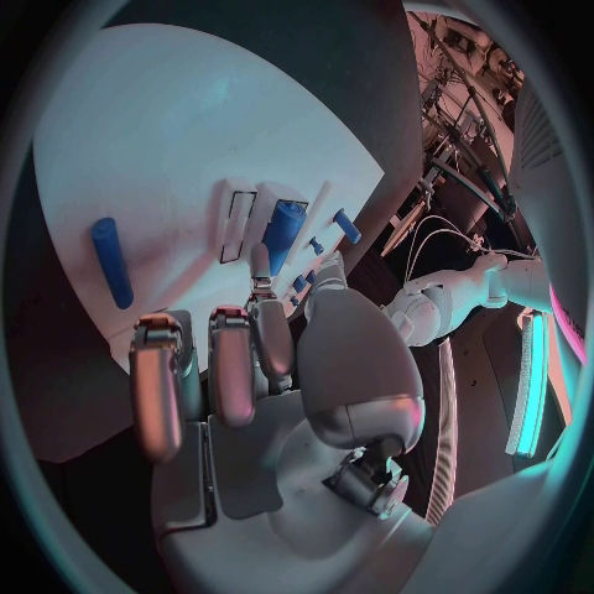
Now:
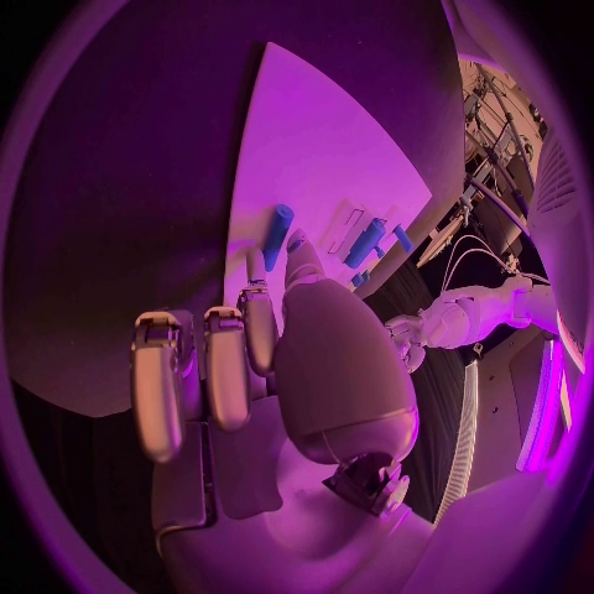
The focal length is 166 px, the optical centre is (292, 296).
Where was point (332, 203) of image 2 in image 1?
[198, 191]
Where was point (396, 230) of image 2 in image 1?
[338, 218]
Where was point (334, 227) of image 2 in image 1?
[220, 224]
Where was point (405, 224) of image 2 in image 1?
[351, 209]
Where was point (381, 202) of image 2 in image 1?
[300, 178]
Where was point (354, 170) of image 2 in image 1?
[220, 130]
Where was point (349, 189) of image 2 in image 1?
[224, 164]
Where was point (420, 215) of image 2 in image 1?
[373, 199]
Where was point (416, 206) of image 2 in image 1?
[364, 185]
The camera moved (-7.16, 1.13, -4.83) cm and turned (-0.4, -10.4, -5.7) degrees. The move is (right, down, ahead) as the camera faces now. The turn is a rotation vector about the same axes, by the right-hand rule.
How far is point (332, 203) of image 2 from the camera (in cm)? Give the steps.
Match in image 1: (198, 191)
Lens distortion: too large to triangulate
Depth ≈ 14.0 cm
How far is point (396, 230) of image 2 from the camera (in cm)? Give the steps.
Match in image 1: (338, 218)
Lens distortion: too large to triangulate
Depth ≈ 24.7 cm
